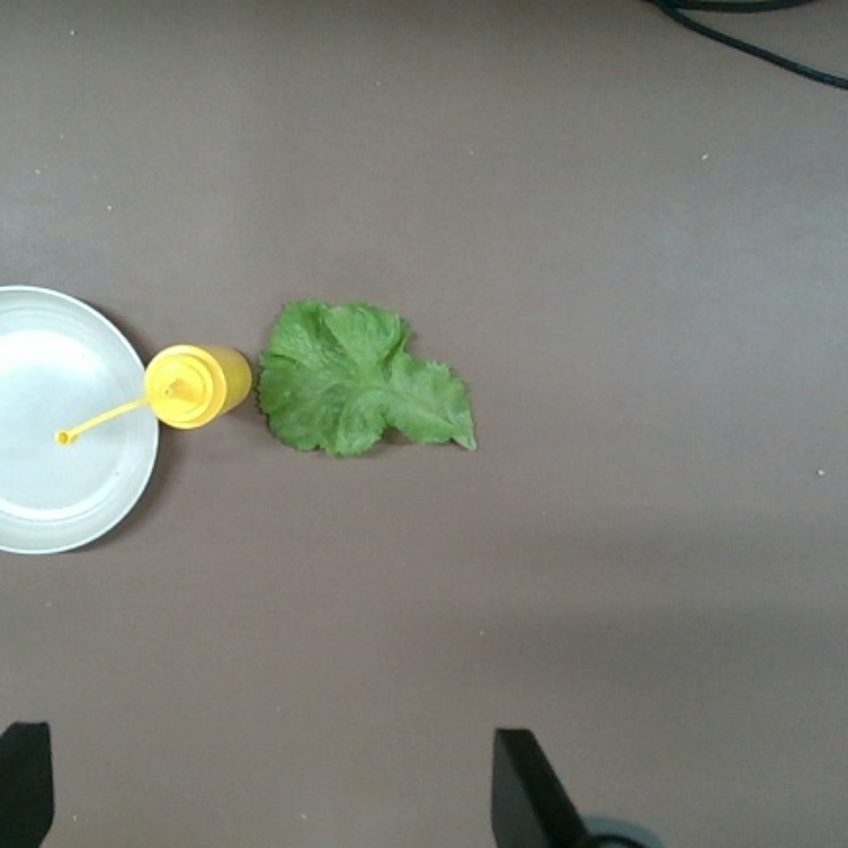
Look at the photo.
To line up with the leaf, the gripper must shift right.
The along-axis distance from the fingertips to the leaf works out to 404 mm.
